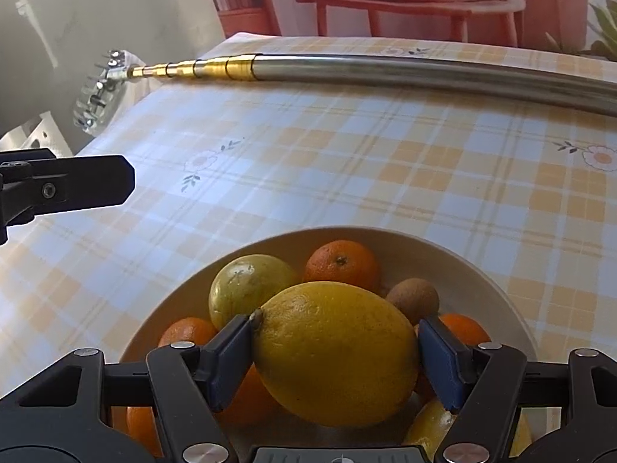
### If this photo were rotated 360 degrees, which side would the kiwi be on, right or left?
right

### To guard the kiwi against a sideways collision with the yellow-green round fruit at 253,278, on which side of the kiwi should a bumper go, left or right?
left

